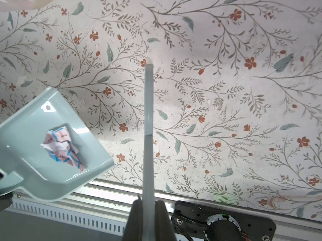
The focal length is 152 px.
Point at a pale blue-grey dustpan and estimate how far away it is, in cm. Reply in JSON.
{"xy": [23, 142], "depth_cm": 20.3}
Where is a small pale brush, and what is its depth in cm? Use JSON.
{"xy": [149, 132], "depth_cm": 13.8}
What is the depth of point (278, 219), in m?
0.302
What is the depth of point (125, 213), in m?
0.350
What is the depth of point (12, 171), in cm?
19.6
